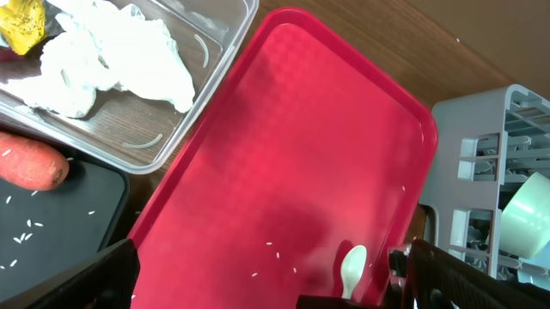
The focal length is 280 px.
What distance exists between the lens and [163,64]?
10.22 inches

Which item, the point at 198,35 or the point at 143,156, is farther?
the point at 198,35

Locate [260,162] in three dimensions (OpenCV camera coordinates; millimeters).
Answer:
(-17, 9, 325)

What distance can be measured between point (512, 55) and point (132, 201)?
26.74 inches

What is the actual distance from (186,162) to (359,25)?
1.017 feet

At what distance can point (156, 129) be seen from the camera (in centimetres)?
29.0

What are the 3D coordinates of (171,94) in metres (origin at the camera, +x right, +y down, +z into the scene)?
(-0.100, -0.058, 0.267)

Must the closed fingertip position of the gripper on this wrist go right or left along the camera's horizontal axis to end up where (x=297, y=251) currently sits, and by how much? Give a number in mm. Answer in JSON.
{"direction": "right", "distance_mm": 27}

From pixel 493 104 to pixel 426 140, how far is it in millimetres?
91

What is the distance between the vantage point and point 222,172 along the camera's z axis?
308mm

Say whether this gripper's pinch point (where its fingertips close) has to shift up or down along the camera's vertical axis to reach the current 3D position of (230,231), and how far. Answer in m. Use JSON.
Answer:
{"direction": "down", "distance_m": 0.049}

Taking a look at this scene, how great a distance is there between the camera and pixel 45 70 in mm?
233

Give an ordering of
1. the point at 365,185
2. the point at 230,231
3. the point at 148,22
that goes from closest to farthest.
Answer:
the point at 148,22, the point at 230,231, the point at 365,185

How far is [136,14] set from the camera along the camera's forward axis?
0.876 feet

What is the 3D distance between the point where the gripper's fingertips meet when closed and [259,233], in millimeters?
227

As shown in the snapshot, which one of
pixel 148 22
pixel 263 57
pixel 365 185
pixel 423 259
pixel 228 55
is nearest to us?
pixel 423 259

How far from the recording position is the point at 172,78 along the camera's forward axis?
0.860 feet

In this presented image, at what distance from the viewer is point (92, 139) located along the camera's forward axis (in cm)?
26.9

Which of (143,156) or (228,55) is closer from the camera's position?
(228,55)

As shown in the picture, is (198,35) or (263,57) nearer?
(198,35)

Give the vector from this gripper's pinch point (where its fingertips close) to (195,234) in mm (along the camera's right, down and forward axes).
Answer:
(-83, 50, 196)

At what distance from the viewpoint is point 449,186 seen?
37.1 centimetres

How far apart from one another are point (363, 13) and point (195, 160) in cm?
32.0

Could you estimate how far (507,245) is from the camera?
13.88 inches

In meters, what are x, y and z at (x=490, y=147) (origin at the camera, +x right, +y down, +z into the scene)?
(0.268, -0.010, 0.344)

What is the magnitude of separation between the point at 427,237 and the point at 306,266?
194 millimetres
